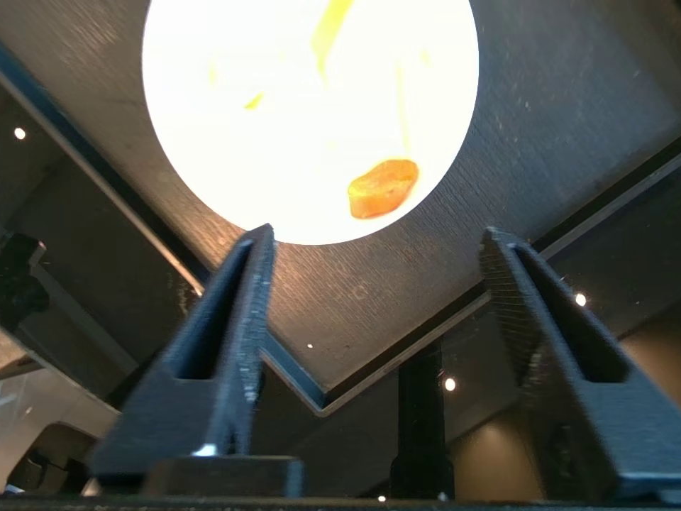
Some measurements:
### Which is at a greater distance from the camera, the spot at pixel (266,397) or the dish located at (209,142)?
The spot at pixel (266,397)

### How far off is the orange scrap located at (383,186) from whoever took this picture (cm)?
Approximately 18.4 centimeters

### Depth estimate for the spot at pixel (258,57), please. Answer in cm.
Approximately 19.9 centimeters

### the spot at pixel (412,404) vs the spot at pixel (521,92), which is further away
The spot at pixel (412,404)

